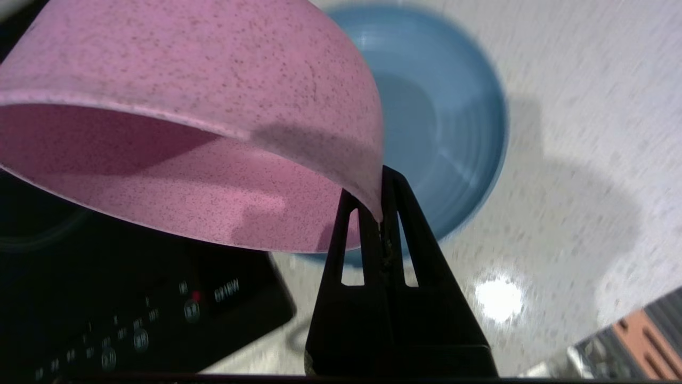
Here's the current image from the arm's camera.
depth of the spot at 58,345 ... 0.28 m
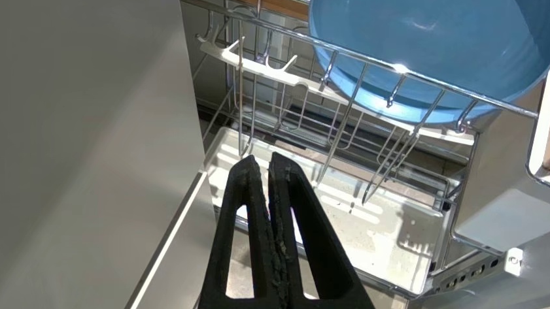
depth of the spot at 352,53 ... 0.41 m
